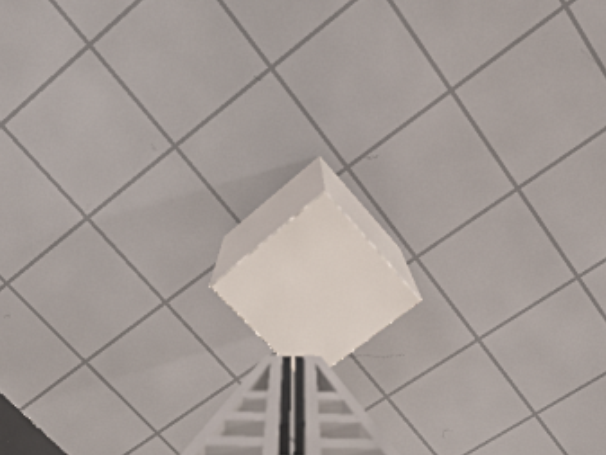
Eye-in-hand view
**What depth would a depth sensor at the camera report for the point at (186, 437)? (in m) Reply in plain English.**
Somewhere near 0.250 meters.

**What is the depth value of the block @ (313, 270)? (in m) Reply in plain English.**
Roughly 0.181 meters from the viewpoint.

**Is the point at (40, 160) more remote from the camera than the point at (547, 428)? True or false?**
false

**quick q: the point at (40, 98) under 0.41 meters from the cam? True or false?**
true

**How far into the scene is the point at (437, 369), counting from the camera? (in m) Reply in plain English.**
The point at (437, 369) sits about 0.241 meters away.

